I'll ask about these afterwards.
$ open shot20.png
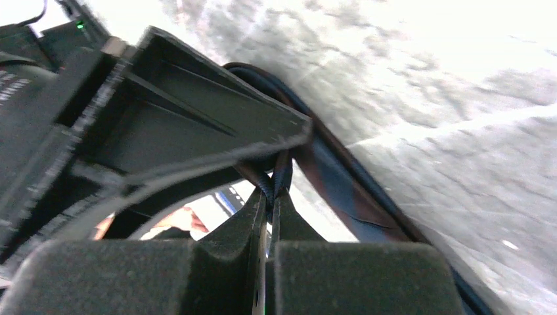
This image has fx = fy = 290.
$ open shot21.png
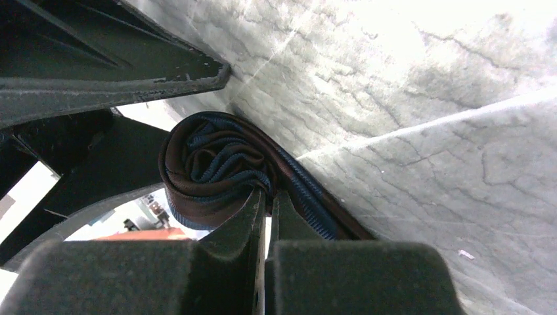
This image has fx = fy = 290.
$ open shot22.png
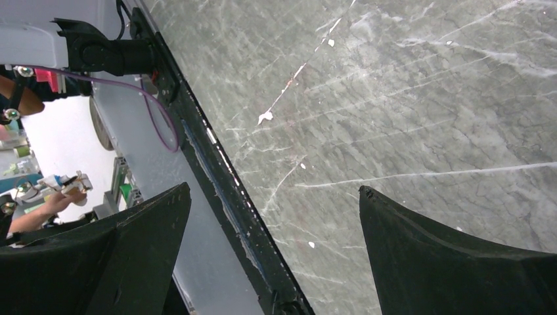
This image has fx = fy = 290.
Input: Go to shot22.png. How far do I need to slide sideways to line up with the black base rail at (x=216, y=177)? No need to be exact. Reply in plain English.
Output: The side-to-side move that centers the gripper on the black base rail at (x=216, y=177) is 112 mm to the left.
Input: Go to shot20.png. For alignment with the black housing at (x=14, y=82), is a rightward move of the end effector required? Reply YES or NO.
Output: NO
